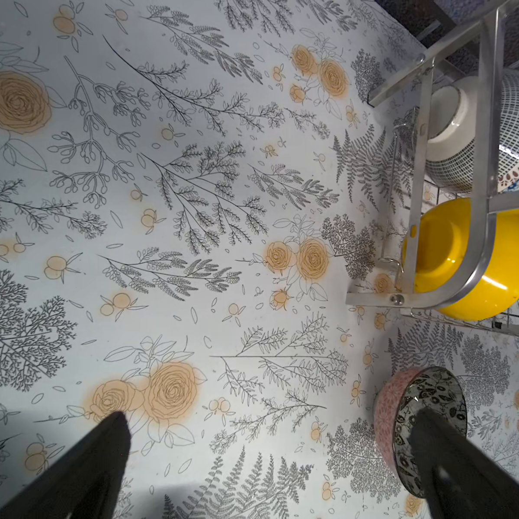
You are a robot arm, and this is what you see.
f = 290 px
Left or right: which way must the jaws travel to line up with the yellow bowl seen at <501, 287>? Right.
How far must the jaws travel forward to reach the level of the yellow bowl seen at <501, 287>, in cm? The yellow bowl seen at <501, 287>: 13.6 cm.
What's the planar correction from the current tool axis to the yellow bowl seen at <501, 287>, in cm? Shift 18.7 cm to the right and 3.7 cm down.
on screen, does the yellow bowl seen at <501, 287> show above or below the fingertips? The yellow bowl seen at <501, 287> appears above the fingertips in the image.
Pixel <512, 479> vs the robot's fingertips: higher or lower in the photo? In the photo, pixel <512, 479> appears lower than the robot's fingertips.
